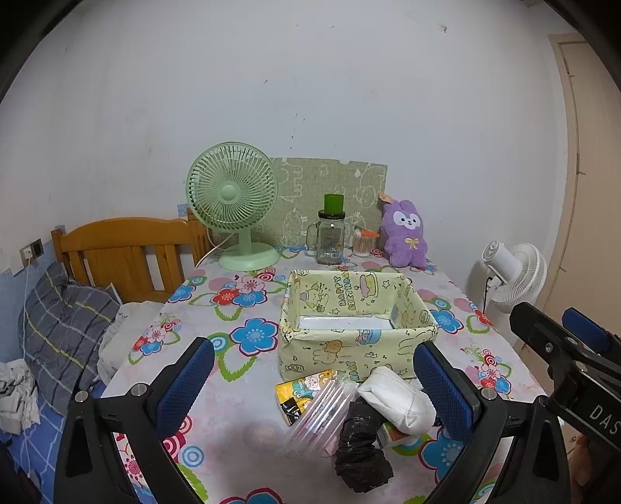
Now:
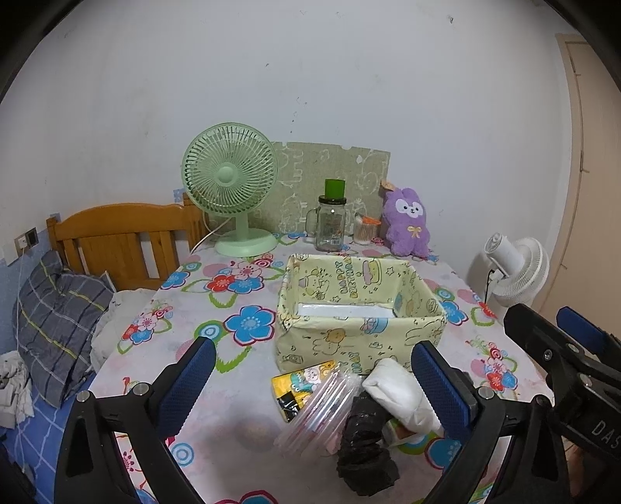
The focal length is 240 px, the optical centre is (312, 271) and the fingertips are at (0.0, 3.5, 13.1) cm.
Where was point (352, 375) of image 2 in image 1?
[349, 382]
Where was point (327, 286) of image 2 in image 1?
[327, 299]
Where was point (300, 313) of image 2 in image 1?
[301, 326]
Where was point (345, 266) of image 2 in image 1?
[343, 280]
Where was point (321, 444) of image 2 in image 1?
[321, 446]
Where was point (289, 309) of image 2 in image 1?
[291, 323]
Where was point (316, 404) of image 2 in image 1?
[315, 409]
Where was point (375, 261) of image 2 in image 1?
[371, 275]
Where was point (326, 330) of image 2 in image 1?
[324, 341]
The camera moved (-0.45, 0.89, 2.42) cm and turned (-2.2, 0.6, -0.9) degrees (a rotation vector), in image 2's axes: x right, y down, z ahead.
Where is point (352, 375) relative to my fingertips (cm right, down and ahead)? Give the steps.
In image 1: (349, 382)
Lens distortion: small
Corrected for the turn = (349, 382) rotated by (2.2, -0.6, 0.9) degrees = (344, 371)
Disparity in x = 344 - 352 = -8 px, too small to triangulate
Depth by eye ~ 26.8 cm
Right of the camera ~ 4.8 cm
Down from the camera ~ 12.7 cm
Offset = (right, down, depth) - fingertips = (4.8, 12.7, 26.8) - (0.0, 3.5, 13.1) = (4.8, 9.2, 13.7) cm
Between the fingers? no
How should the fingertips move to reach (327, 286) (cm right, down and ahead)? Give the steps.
In image 1: (327, 299)
Lens distortion: small
Corrected for the turn = (327, 299) rotated by (2.2, -0.6, 0.9) degrees = (324, 290)
Disparity in y = 290 - 286 = 4 px, too small to triangulate
Depth by eye ~ 38.6 cm
Right of the camera = (x - centre x) * depth / focal length = (327 - 312) * 38.6 / 240 = 2.4 cm
Down from the camera = (y - centre y) * depth / focal length = (286 - 271) * 38.6 / 240 = 2.4 cm
Offset = (right, down, depth) - fingertips = (2.4, 2.4, 38.6) - (0.0, 3.5, 13.1) = (2.4, -1.1, 25.5) cm
Between the fingers? no
